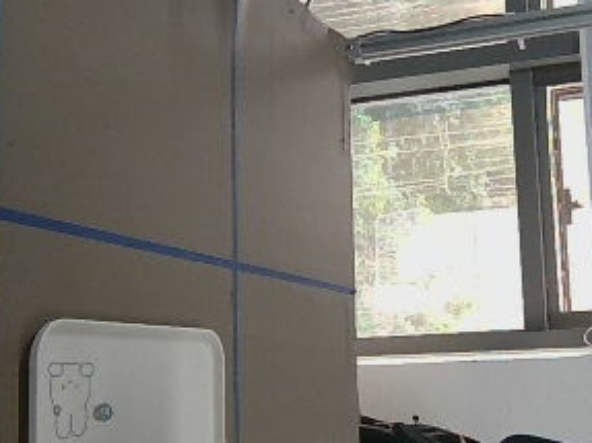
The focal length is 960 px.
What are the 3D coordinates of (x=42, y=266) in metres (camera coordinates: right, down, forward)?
(-0.208, 0.038, 0.815)

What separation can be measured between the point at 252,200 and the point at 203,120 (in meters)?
0.14

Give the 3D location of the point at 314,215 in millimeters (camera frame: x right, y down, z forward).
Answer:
(27, -9, 1353)

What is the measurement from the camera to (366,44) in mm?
1494

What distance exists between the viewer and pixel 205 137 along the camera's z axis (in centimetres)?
108.7

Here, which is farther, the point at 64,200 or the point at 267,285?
the point at 267,285

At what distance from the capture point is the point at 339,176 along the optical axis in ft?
4.78

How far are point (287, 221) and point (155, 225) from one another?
0.32 m

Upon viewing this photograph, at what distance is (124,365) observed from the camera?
0.90m

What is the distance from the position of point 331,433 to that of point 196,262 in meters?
0.42

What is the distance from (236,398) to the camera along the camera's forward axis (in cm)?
110.2

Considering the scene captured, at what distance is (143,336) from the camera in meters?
0.93

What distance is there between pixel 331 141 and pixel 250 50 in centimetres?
26.6

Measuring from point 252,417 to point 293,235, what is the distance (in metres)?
0.26

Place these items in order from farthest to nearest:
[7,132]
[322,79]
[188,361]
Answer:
1. [322,79]
2. [188,361]
3. [7,132]

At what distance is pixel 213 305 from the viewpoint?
106.8cm

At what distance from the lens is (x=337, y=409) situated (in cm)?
137.6

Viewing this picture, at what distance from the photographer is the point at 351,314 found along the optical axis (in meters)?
1.46

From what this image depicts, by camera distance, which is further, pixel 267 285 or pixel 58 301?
pixel 267 285

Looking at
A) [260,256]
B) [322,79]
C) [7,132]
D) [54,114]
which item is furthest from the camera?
[322,79]

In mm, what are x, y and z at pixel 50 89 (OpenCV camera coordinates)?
(-207, -112, 845)

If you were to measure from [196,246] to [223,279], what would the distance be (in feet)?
0.23

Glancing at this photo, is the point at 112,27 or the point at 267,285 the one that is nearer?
the point at 112,27
